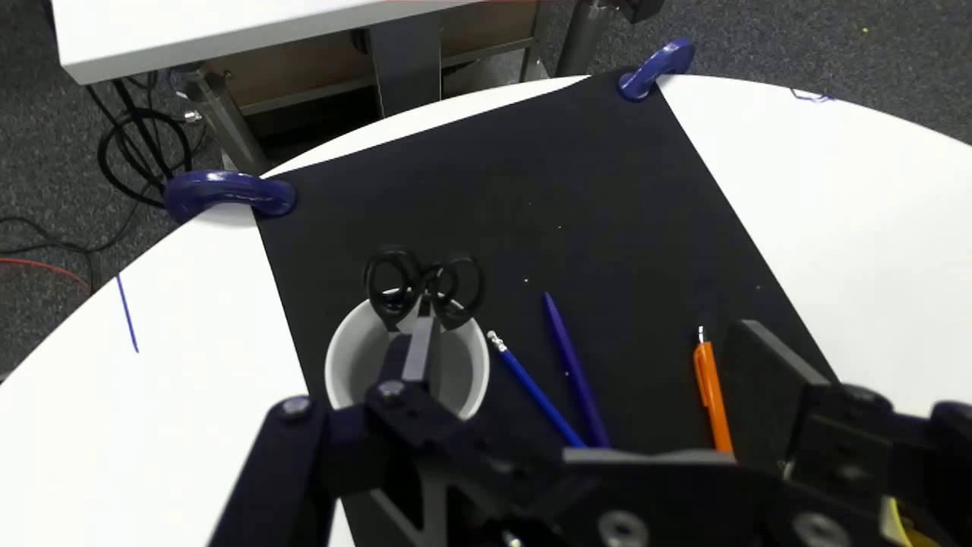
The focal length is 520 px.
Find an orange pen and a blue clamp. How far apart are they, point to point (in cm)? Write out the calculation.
Orange pen: pixel (703, 358), depth ≈ 38.7 cm
Blue clamp: pixel (670, 61), depth ≈ 47.7 cm
Gap across the image ≈ 25.7 cm
Depth gap = 47.7 − 38.7 = 9.0 cm
Straight-line distance = √(gap across the image² + depth gap²) = √(25.7² + 9.0²) = 27.2 cm
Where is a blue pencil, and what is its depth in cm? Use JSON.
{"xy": [511, 362], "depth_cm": 37.9}
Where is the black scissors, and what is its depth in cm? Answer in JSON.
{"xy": [427, 282], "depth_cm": 27.1}
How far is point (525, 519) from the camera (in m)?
0.075
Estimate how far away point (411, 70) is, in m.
0.626
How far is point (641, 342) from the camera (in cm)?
39.7
